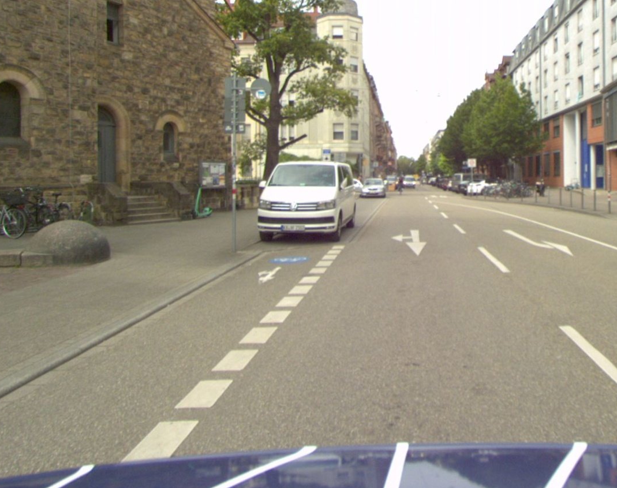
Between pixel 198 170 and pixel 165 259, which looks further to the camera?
pixel 198 170

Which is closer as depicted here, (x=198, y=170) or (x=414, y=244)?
(x=414, y=244)

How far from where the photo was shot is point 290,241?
13.9m

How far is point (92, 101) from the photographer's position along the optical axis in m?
16.0

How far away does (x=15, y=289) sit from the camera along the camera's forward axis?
8820 millimetres

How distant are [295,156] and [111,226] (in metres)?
41.7

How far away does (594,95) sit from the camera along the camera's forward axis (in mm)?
36374

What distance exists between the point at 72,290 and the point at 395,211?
17407 mm

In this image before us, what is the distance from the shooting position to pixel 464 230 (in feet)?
51.6

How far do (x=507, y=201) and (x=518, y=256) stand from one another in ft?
74.9

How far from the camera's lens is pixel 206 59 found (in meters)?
20.6

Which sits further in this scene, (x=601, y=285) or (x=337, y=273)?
(x=337, y=273)

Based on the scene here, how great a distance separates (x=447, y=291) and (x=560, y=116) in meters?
45.2

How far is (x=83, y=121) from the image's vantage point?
1589 centimetres

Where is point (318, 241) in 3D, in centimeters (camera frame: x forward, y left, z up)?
(1358, -38, 10)

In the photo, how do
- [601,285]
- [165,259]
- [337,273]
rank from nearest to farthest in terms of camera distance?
[601,285] < [337,273] < [165,259]

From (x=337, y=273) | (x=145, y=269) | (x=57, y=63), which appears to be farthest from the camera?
(x=57, y=63)

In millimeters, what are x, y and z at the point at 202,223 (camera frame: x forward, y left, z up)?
(18016, 3221, 763)

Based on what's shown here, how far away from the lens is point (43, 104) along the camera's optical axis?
48.9 ft

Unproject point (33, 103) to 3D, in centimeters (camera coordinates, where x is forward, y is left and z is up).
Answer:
(1473, 686, 370)

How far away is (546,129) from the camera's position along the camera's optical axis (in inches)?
2006

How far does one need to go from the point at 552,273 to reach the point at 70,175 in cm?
1301

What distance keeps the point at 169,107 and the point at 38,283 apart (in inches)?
453
